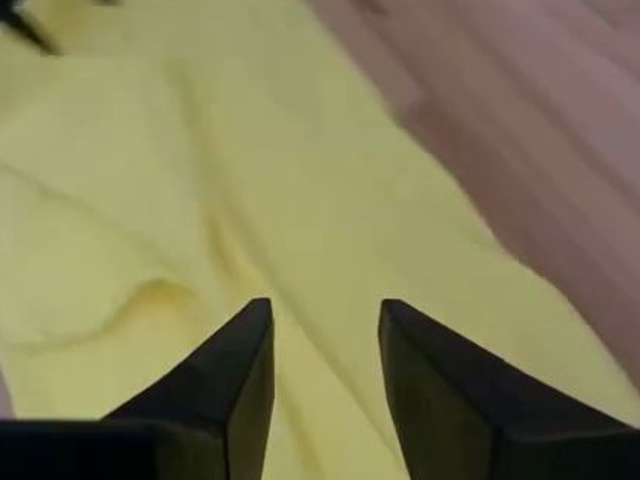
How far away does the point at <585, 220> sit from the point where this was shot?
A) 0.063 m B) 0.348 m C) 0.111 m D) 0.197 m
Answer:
D
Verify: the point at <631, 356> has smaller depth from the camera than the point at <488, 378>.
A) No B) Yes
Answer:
A
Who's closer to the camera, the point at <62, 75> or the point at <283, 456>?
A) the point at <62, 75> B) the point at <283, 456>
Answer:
B
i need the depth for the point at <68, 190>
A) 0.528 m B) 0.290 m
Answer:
B
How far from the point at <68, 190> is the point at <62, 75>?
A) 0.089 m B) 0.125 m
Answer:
A
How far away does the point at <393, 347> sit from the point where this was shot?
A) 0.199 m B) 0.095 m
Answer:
B
